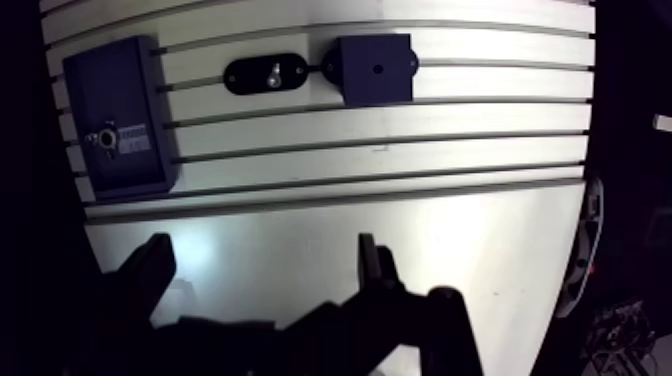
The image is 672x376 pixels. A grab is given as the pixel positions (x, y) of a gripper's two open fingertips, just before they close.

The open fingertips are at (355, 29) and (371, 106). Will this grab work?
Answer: Yes

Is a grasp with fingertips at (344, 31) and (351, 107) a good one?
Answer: Yes

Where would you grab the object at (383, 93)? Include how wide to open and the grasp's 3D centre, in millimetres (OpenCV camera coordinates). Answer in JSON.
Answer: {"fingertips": [[372, 28], [375, 106]], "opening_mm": 90, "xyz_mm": [47, -147, 411]}

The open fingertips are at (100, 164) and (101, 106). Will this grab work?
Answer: No

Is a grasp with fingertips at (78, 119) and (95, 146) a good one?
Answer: No

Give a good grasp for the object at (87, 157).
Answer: [[130, 161], [140, 206]]

